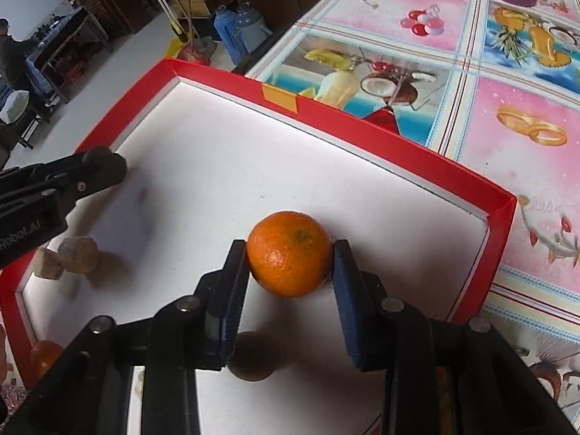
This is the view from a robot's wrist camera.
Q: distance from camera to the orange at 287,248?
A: 105 millimetres
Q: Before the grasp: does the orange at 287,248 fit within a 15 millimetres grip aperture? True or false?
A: False
